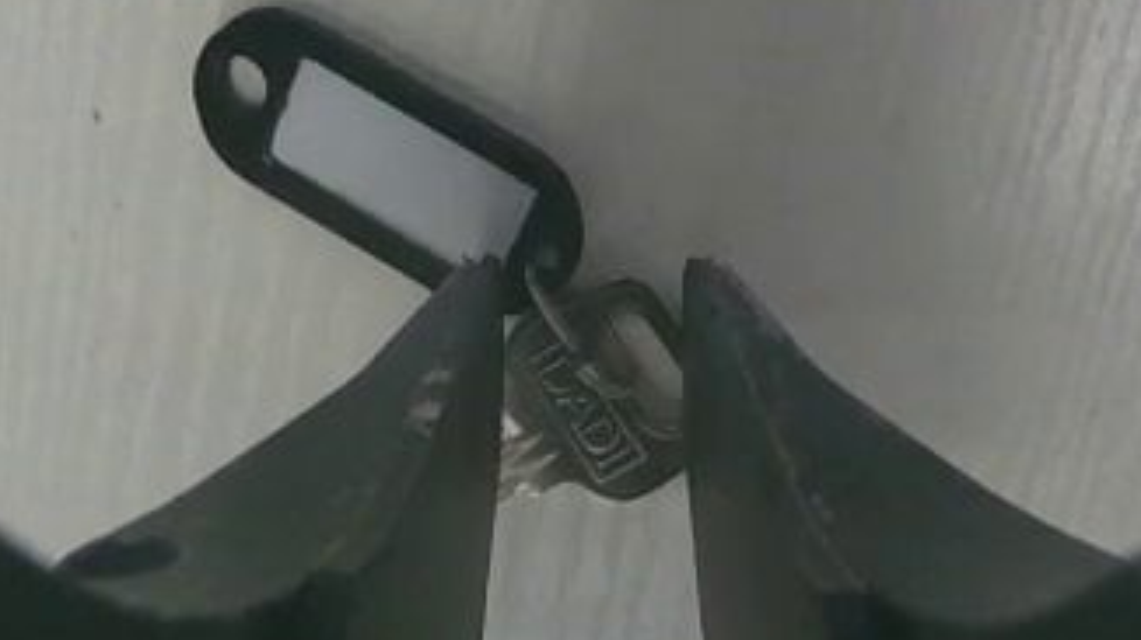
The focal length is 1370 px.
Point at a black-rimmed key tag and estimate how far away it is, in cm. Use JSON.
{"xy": [313, 117], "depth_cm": 15.6}
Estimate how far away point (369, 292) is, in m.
0.160
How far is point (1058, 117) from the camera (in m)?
0.142
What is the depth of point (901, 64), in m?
0.144
